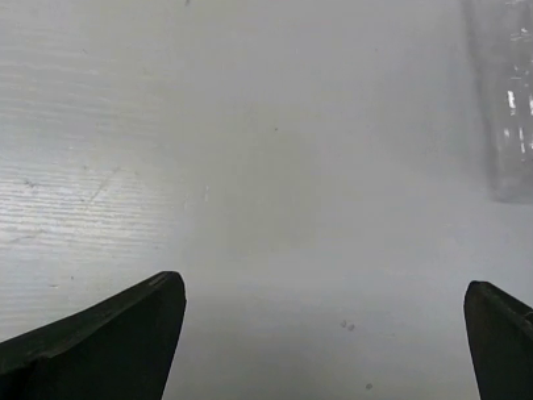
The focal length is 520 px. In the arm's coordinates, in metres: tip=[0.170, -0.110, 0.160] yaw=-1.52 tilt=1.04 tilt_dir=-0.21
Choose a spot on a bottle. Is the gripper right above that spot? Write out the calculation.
Bottle: pixel (521, 17)
Spot straight below the gripper: (220, 287)
Error right in the image ~ 0.217 m
Error up in the image ~ 0.203 m
Image right, in the arm's axes = (cos(yaw), sin(yaw)) = (cos(-1.52), sin(-1.52)) = (0.051, -0.999)
Image up, in the arm's axes = (-sin(yaw), cos(yaw)) = (0.999, 0.051)
Move = error right * image right + error up * image up = 0.217 * (0.051, -0.999) + 0.203 * (0.999, 0.051) = (0.214, -0.206) m
Target = tip + move = (0.170, -0.110) + (0.214, -0.206) = (0.384, -0.316) m
Distance to move = sqrt(0.214**2 + (-0.206)**2) = 0.297 m
Lined up (within 0.02 m)? 0.297 >= 0.02, so no
